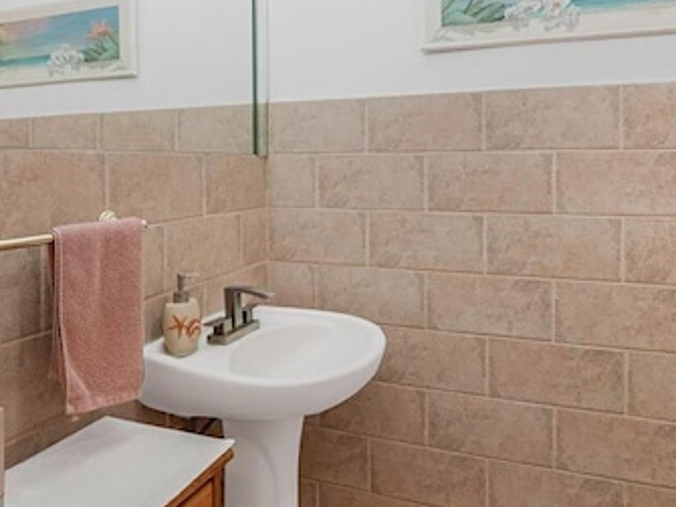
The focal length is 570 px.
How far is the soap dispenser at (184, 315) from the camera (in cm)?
136.3
